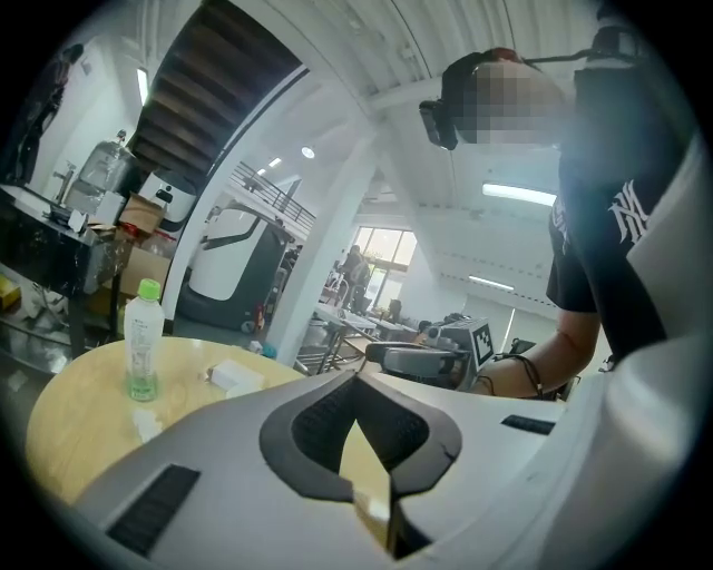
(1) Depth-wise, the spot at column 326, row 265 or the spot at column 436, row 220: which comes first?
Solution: spot at column 326, row 265
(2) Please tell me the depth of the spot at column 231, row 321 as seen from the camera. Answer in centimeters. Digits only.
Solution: 122.3
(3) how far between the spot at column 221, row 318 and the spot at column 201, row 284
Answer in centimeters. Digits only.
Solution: 32.6
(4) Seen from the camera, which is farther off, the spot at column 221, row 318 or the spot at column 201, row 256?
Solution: spot at column 221, row 318
